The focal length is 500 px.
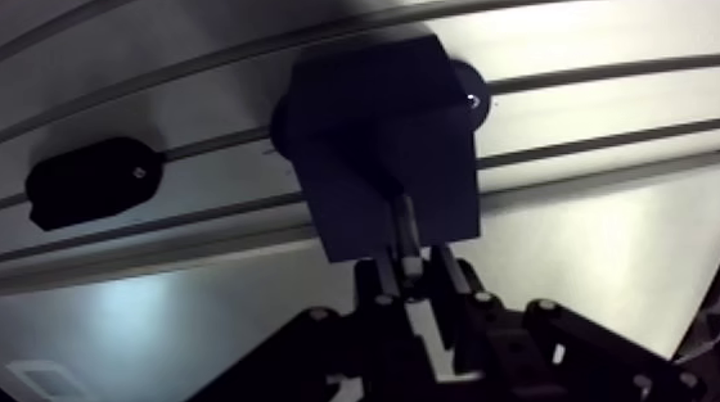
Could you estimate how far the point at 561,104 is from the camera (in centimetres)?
26.4

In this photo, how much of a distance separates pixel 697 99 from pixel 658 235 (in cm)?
11.1

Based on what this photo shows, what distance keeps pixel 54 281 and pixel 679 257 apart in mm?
506

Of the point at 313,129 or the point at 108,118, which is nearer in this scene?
the point at 313,129

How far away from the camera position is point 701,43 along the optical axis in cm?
23.4

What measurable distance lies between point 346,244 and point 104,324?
267mm

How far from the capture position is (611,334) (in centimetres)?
11.8

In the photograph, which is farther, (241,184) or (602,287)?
(602,287)

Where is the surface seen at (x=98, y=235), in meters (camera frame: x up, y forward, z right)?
(-0.024, 0.318, -0.187)

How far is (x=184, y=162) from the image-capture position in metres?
0.28

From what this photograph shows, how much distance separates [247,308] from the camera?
0.36 m

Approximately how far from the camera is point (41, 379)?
0.44 meters

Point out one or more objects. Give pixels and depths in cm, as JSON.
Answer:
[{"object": "dark block", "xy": [379, 138], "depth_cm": 19.2}, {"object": "bolt", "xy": [405, 221], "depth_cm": 18.8}]

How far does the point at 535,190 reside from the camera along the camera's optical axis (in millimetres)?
302

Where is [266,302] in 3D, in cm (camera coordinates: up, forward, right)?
(-7.6, 35.9, -6.9)

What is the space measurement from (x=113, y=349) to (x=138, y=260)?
134 millimetres

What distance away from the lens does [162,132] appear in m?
0.26

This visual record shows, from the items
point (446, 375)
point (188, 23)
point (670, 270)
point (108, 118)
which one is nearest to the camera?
point (188, 23)
